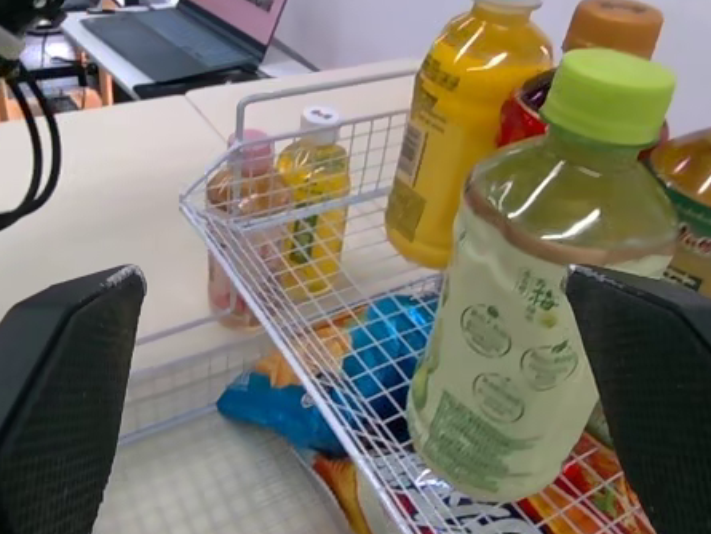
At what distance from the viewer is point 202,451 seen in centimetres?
39.7

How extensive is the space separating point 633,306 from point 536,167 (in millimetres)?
100

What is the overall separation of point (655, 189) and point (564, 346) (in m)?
0.05

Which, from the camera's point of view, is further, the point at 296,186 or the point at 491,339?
the point at 296,186

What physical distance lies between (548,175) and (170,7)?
1322 mm

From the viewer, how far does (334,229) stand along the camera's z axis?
0.48m

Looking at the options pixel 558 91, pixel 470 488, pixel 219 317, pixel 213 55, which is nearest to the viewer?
pixel 558 91

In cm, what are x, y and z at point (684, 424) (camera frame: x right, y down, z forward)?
(3.8, 1.8, 7.6)

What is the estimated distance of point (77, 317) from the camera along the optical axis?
73 mm

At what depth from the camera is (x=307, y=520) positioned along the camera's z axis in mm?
372

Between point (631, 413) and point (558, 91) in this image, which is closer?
point (631, 413)

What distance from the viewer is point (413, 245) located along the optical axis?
338mm

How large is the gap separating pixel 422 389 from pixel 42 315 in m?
0.19

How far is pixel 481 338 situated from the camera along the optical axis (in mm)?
199

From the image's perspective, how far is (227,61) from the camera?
3.689ft

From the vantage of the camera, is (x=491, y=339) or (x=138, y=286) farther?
(x=491, y=339)

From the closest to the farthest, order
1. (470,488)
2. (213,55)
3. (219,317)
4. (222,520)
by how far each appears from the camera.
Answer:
(470,488), (222,520), (219,317), (213,55)

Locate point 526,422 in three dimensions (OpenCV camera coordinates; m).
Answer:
(0.054, 0.049, 0.206)

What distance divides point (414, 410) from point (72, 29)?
3.975 ft

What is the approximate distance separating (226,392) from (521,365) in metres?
0.26

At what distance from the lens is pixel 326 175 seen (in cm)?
45.5

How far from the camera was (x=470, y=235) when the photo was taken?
19.0cm

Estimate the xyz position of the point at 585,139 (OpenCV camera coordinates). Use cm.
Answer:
(6.0, -3.3, 16.7)
